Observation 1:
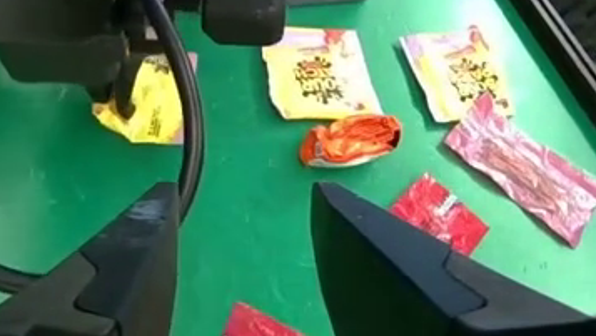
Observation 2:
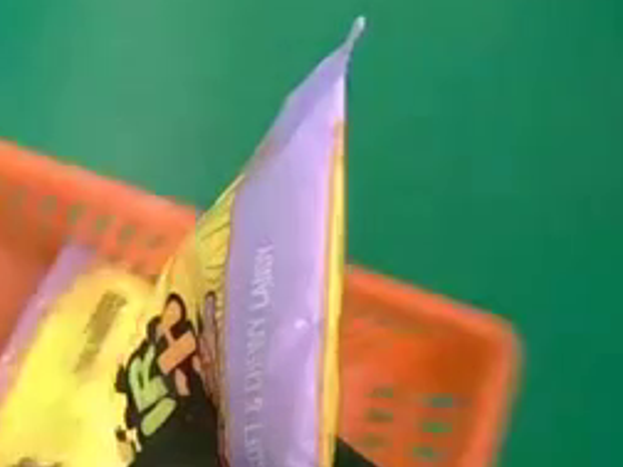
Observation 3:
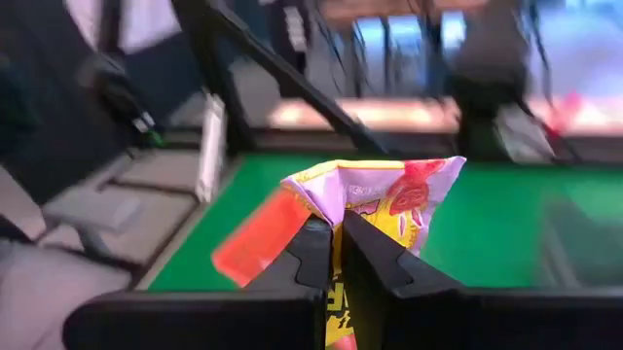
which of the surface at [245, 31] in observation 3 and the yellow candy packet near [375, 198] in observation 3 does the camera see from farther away The farther one is the surface at [245, 31] in observation 3.
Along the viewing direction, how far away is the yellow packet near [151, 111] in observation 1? It's about 324 millimeters away.
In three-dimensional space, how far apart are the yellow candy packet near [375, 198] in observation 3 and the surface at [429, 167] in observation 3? About 20 millimeters, straight-line.
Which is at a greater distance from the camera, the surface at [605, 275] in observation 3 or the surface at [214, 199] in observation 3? Looks like the surface at [214, 199] in observation 3.
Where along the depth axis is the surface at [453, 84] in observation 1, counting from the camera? Depth: 430 millimeters.
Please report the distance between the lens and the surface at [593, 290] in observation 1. 394 millimeters.
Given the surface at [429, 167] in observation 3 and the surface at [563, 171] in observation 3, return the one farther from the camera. I think the surface at [563, 171] in observation 3.
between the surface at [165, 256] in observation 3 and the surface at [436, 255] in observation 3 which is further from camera The farther one is the surface at [165, 256] in observation 3.
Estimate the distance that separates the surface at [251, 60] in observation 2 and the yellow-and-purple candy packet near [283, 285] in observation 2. Around 190 millimeters, point to point.
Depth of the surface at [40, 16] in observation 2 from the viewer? Estimated at 236 millimeters.
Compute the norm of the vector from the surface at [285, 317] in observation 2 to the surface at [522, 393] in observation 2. Straight line: 213 millimeters.
